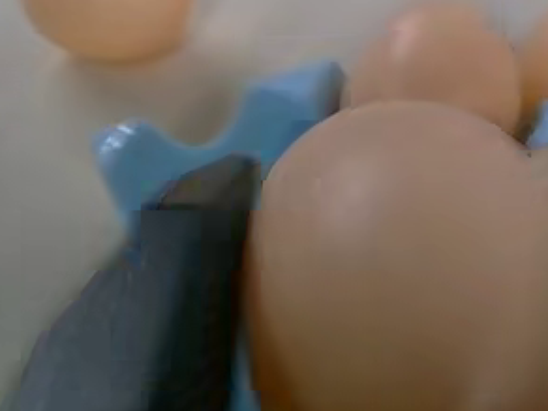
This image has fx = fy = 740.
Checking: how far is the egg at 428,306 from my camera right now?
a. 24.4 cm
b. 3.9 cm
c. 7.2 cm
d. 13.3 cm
c
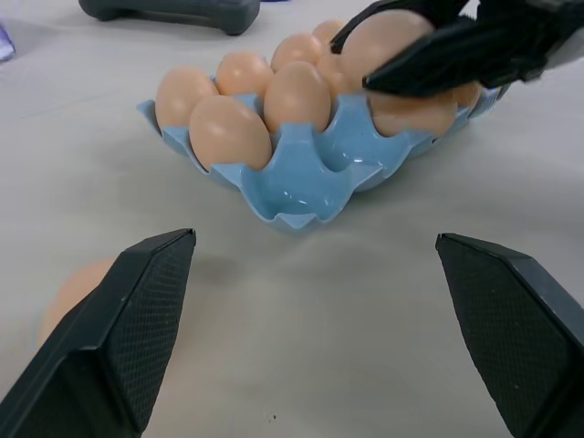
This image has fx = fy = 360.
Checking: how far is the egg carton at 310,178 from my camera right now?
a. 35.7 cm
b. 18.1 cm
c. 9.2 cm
b
